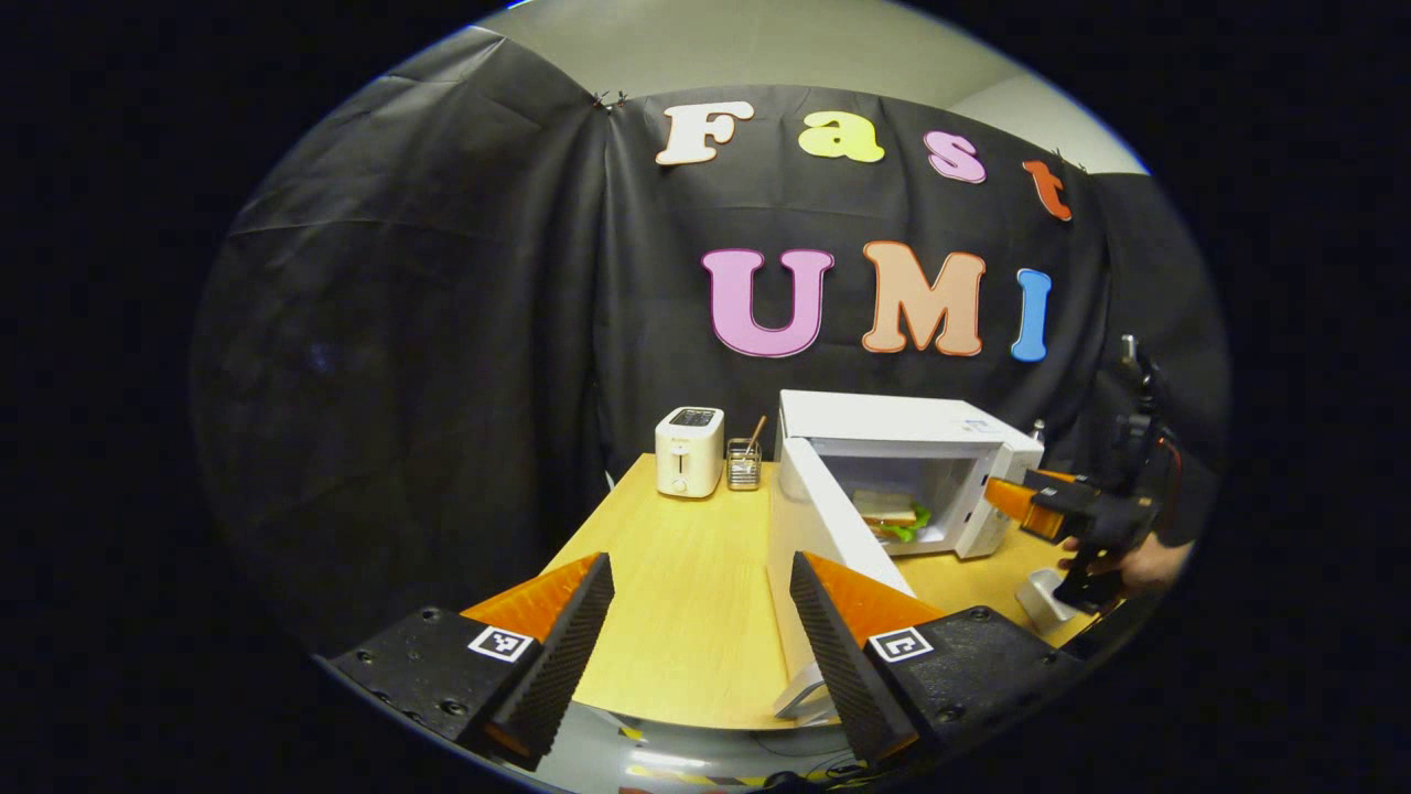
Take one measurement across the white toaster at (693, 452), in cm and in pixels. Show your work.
Actual size ~ 13.4 cm
Edge pixels: (655, 452), (723, 452)
Size in the image = 723 - 655 = 68 px
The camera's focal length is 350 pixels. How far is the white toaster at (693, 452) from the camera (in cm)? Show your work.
Distance = focal length * actual size / size in the image = 350 * 13.4 / 68 = 69.0 cm
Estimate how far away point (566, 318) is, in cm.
76.8
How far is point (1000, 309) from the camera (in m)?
0.665
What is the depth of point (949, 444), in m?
0.396
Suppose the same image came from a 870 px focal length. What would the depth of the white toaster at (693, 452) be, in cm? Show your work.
Distance = focal length * actual size / size in the image = 870 * 13.4 / 68 = 171.4 cm
